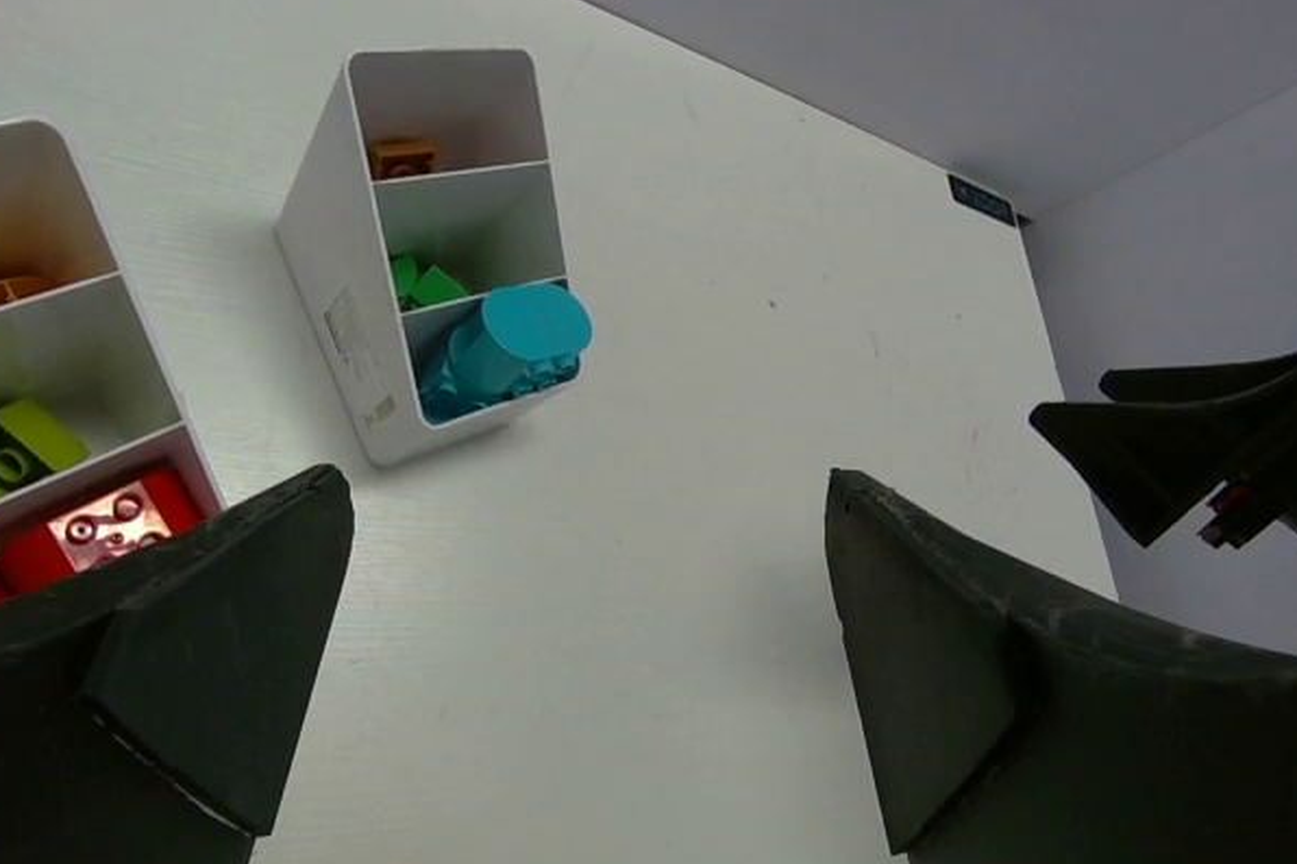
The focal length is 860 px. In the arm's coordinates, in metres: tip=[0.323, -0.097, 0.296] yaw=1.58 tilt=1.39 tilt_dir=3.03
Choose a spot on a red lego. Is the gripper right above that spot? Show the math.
Red lego: pixel (144, 512)
Spot straight below the gripper: (226, 679)
Error right in the picture ≈ -0.052 m
Error up in the picture ≈ 0.045 m
Picture right, in the arm's axes = (cos(yaw), sin(yaw)) = (cos(1.58), sin(1.58)) = (-0.009, 1.000)
Picture up, in the arm's axes = (-sin(yaw), cos(yaw)) = (-1.000, -0.009)
Move = error right × picture right + error up × picture up = -0.052 × (-0.009, 1.000) + 0.045 × (-1.000, -0.009) = (-0.045, -0.052) m
Goal = tip + move = (0.323, -0.097) + (-0.045, -0.052) = (0.278, -0.149) m
Length of the move = √((-0.045)² + (-0.052)²) = 0.069 m
Lined up (within 0.02 m)? 0.069 ≥ 0.02, so no
